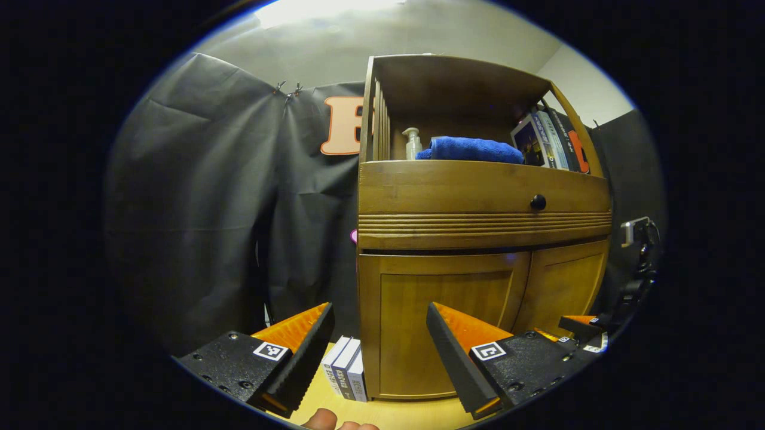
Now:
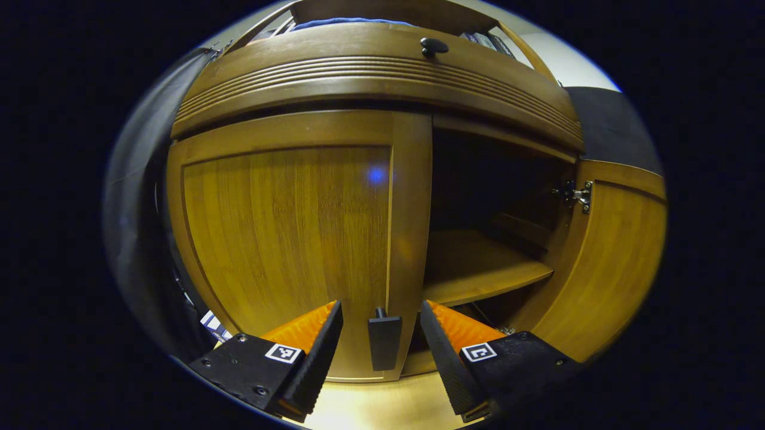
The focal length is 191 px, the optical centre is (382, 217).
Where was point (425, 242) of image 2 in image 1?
[520, 307]
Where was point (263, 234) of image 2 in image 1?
hidden
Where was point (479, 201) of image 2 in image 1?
hidden
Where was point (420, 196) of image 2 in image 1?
[522, 288]
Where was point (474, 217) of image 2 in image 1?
hidden
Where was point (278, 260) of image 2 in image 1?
hidden
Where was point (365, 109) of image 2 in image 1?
[507, 251]
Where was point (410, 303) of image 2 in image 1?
hidden
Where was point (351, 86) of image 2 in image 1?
[503, 240]
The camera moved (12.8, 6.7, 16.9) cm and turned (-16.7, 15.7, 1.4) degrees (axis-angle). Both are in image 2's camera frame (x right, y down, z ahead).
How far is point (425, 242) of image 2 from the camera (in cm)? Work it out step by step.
Same point in image 1: (520, 307)
Lens distortion: too large to triangulate
Depth by eye ≈ 15.5 cm
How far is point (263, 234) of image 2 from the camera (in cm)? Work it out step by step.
Same point in image 1: hidden, so can't triangulate
Depth by eye ≈ 13.4 cm
